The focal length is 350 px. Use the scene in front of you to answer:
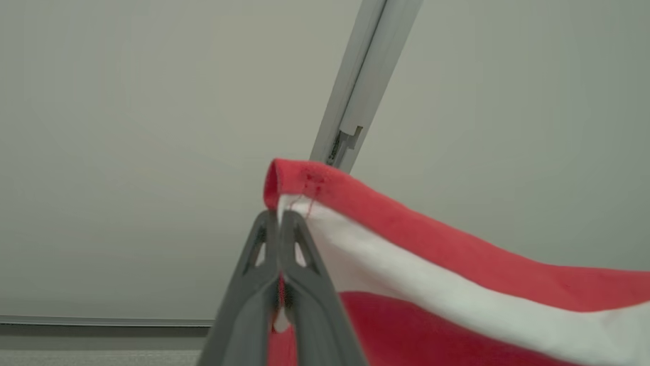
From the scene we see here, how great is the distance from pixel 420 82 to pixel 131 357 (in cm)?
41.8

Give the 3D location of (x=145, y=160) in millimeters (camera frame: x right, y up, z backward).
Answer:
(-208, 26, -388)

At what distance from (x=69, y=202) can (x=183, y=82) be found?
0.203 meters

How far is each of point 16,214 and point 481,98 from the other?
596mm

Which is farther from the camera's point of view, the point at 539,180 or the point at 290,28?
the point at 539,180

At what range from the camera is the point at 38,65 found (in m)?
0.309

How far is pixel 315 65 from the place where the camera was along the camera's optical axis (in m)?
0.398

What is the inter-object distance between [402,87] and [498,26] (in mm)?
130

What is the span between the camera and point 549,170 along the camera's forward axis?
1.873 ft

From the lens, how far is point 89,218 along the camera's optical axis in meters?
0.400

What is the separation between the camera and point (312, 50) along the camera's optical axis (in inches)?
15.29

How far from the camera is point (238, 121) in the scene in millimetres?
400

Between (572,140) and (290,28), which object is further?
(572,140)

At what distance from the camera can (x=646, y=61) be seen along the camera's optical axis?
520 mm

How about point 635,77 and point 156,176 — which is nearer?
point 156,176

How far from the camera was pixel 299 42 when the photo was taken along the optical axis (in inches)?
14.95

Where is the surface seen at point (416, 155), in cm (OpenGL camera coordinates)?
(12.4, 3.8, -49.6)

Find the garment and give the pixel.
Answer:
[472,323]
